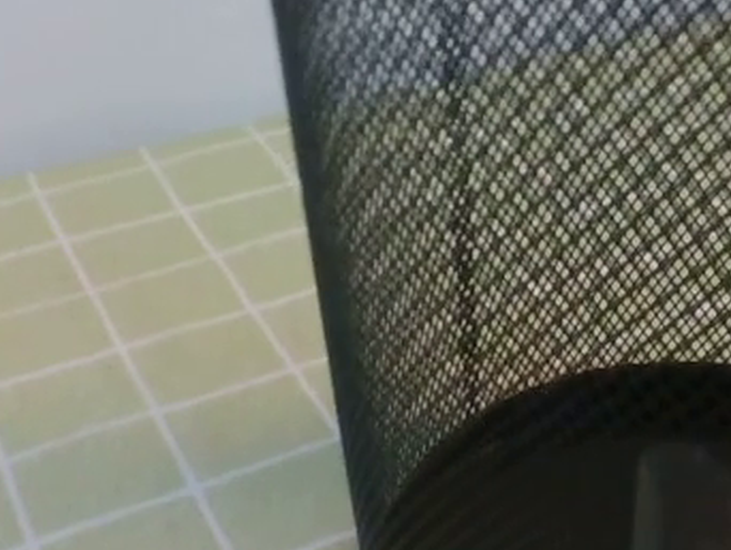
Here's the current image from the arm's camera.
How far apart are point x=157, y=529 and point x=7, y=414 in real space, point to point?
1) 19 millimetres 2) 173 millimetres 3) 83 millimetres 4) 40 millimetres
3)
which is deeper point x=184, y=356 or point x=157, y=529
1) point x=157, y=529 2) point x=184, y=356
2)
What is the Euclidean distance between point x=184, y=356 and point x=704, y=489?
1) 207 millimetres 2) 376 millimetres
2)
